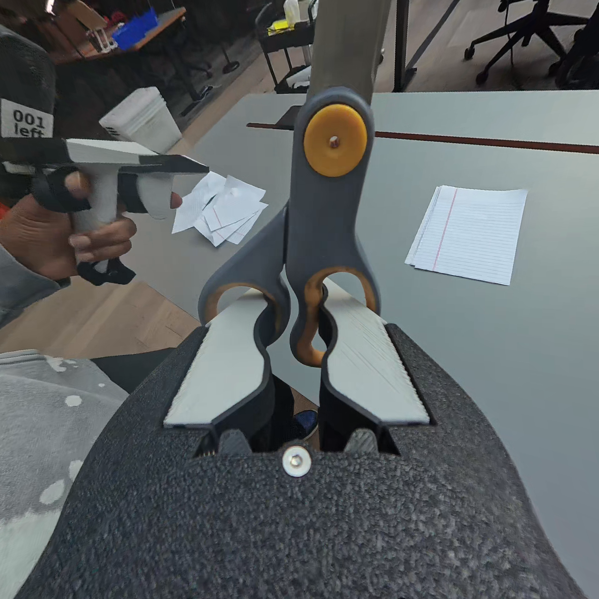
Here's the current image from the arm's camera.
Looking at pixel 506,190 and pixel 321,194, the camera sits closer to pixel 321,194.
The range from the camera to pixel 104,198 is 20.1 centimeters.
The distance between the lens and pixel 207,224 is 60.8 centimeters.
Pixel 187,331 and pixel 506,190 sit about 148.9 centimeters from each other.
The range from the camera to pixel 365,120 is 6.5 centimeters.
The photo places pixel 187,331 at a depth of 146.3 centimeters.
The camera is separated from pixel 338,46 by 6.0 centimeters.
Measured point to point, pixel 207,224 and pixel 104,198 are 42.4 centimeters apart.
